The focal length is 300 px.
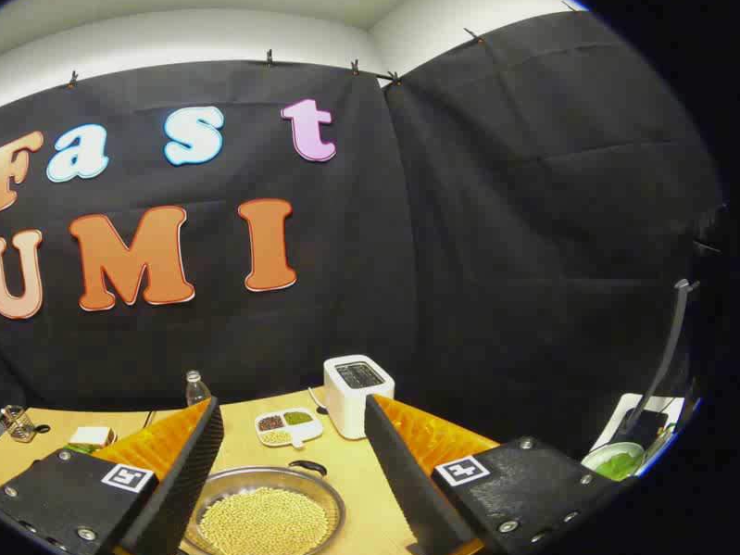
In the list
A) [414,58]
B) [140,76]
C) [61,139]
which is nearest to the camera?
[61,139]

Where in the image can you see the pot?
(264, 515)

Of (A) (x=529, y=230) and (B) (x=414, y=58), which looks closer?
(A) (x=529, y=230)

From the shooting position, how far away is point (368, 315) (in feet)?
3.523

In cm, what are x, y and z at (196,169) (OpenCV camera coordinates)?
(-49.9, -37.7, 71.9)

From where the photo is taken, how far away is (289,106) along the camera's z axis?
883mm

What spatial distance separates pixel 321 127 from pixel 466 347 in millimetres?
1015

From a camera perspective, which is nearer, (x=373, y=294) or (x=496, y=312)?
(x=496, y=312)

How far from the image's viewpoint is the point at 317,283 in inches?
38.72

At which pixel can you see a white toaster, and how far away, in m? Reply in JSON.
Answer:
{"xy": [356, 393], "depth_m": 0.576}

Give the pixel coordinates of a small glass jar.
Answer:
(16, 422)

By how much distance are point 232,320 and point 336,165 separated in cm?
70.2

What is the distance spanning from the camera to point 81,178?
49.8 cm

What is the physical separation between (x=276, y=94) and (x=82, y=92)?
0.721 meters

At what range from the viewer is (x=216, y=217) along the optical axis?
771 millimetres

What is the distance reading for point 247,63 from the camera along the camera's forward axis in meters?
0.782

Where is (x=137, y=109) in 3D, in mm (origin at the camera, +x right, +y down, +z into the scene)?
(-681, -620, 571)

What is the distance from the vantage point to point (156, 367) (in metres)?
0.680

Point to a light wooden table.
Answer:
[369, 524]

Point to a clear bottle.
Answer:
[194,386]

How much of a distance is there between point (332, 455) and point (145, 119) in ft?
3.864

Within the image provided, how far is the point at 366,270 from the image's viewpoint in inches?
41.63
